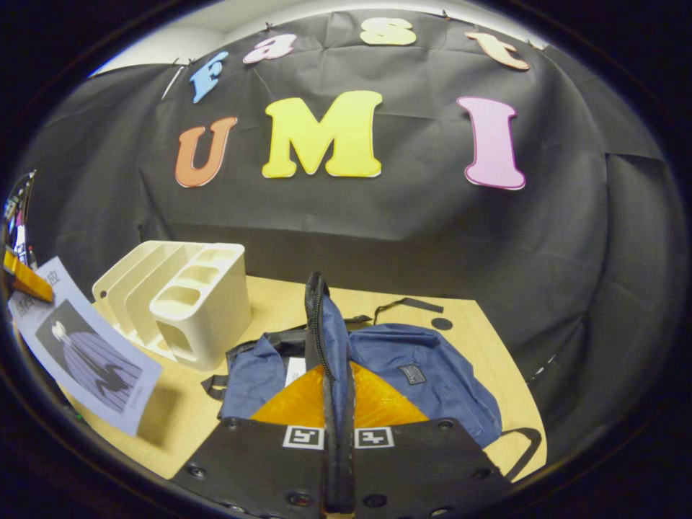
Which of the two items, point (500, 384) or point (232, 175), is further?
point (232, 175)

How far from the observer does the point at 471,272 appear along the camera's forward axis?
0.597 m

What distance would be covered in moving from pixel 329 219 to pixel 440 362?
48.1cm

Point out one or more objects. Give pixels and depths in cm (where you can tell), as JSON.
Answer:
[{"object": "schoolbag", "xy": [427, 382], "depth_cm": 29.0}, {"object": "white book", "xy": [295, 370]}]

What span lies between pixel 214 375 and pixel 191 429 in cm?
12.4

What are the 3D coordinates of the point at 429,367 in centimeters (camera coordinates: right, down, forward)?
(13.7, 19.0, 32.4)

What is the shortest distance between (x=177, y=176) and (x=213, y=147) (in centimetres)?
23.4

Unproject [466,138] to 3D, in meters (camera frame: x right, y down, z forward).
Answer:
(0.298, -0.348, 0.458)

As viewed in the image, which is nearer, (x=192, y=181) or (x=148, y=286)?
(x=148, y=286)

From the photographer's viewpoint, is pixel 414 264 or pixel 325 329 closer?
pixel 325 329

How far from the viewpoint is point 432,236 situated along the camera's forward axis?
0.578 metres

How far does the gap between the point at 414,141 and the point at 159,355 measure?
80.3cm

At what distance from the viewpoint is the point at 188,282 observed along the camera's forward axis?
1.196ft

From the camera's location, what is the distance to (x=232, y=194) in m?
0.703

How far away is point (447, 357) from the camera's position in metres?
0.334

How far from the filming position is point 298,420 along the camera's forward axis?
73 millimetres

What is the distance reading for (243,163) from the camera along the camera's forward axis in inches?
26.39

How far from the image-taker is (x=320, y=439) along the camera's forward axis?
57 millimetres
